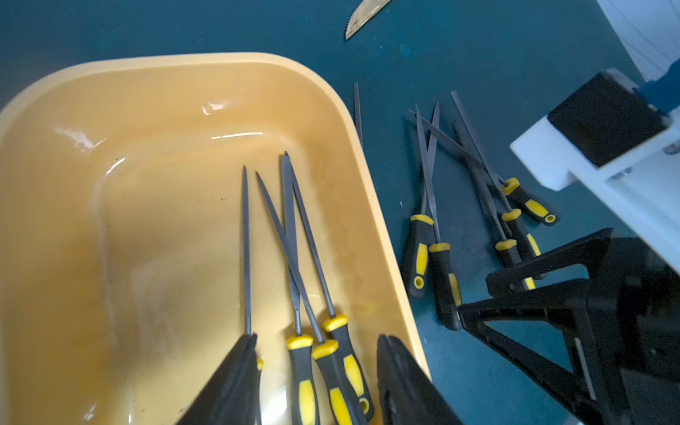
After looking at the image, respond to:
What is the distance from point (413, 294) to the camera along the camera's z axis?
217 mm

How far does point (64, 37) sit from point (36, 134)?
0.107 meters

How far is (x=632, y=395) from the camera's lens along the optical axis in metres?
0.120

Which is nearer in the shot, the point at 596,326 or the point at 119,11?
the point at 596,326

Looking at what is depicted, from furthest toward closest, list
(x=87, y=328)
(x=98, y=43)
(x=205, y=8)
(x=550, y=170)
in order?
(x=205, y=8), (x=98, y=43), (x=87, y=328), (x=550, y=170)

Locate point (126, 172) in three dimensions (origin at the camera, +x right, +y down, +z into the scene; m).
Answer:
(-0.135, -0.023, 0.164)

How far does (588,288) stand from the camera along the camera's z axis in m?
0.126

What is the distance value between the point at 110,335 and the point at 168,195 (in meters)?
0.079

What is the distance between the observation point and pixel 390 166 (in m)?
0.239

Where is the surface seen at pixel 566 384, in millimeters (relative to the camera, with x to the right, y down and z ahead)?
(111, 79, 149)

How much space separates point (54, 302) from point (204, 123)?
0.382ft

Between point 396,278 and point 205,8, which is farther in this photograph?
point 205,8

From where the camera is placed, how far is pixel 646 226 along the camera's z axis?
0.104m

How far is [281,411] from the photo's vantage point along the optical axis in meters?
0.174

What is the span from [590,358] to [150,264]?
0.738 ft

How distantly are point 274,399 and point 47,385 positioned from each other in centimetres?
11.0

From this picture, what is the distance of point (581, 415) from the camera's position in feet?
0.462

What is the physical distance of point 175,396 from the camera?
156 millimetres

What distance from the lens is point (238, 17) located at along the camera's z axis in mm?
215

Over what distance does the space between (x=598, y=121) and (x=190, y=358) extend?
21.9 cm

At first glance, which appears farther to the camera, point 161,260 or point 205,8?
point 205,8

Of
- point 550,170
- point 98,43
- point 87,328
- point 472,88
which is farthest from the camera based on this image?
point 472,88

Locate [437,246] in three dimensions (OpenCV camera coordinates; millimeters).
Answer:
(77, 25, 229)
